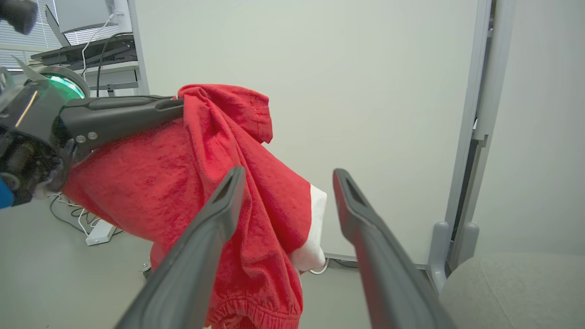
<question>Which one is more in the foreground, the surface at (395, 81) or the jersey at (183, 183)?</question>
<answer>The jersey at (183, 183)</answer>
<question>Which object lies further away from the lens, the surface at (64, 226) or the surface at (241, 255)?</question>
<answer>The surface at (64, 226)</answer>
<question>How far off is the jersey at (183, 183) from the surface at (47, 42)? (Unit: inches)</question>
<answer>58.0 inches</answer>
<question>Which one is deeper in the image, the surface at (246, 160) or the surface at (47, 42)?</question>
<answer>The surface at (47, 42)</answer>
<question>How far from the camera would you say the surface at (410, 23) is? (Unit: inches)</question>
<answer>20.9 inches</answer>
